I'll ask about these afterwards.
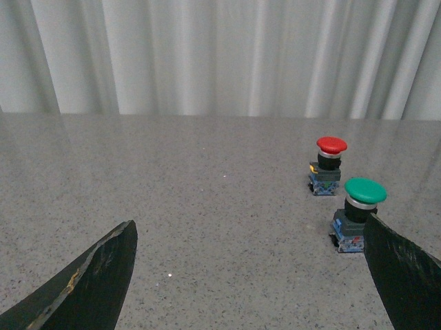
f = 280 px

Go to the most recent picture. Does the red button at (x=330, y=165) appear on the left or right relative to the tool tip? right
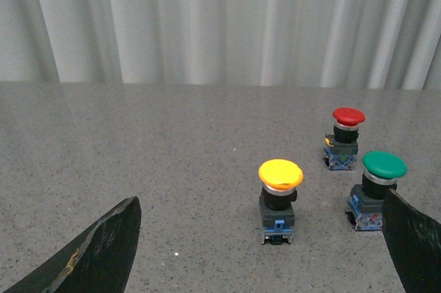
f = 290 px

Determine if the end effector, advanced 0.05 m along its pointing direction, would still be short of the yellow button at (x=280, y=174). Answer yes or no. yes
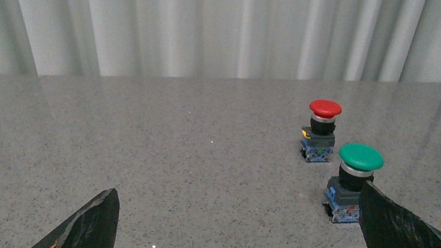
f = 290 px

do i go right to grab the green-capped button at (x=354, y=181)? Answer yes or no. yes
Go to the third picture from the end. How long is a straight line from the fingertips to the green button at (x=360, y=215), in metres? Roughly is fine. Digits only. 0.21
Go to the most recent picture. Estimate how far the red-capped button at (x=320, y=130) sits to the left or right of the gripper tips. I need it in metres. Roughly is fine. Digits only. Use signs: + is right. +0.13
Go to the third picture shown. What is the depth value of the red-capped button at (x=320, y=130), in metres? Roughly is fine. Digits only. 0.36
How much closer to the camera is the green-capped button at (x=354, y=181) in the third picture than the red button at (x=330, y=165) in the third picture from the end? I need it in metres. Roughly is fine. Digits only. 0.09
